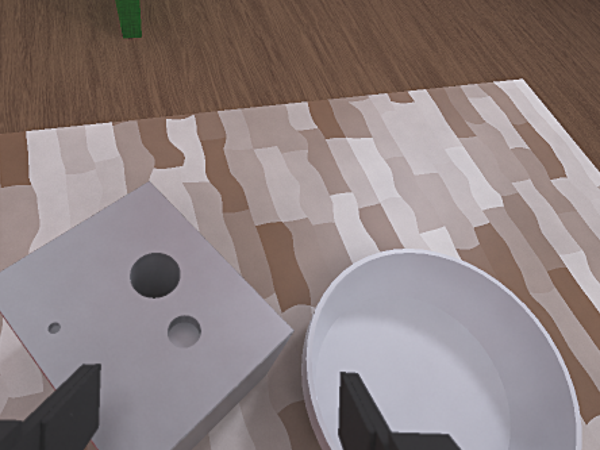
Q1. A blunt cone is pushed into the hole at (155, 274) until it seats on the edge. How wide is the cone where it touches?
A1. 2 centimetres

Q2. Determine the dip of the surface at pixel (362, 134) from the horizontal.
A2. 0°

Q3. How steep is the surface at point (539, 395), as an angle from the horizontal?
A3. 73°

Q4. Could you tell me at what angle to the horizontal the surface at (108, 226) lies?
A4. 0°

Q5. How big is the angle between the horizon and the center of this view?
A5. 56°

